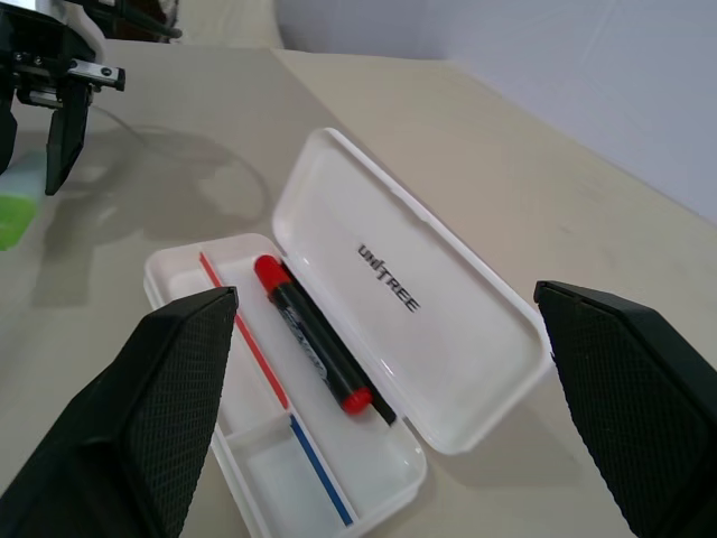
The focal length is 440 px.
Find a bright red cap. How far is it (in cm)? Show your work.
Position in the image: (356, 402)
Endpoints: (345, 412), (369, 391)
Size in the image = sqrt((369 - 345)^2 + (412 - 391)^2) = 32 px
True size ≈ 1.7 cm
Depth = focal length * true size / size in the image = 440 * 1.7 / 32 = 23.4 cm
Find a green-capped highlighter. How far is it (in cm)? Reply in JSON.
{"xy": [24, 178], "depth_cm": 25.0}
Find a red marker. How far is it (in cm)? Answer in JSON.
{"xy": [337, 372], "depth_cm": 24.9}
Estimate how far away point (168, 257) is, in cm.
29.3
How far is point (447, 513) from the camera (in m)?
0.221
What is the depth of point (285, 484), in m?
0.214
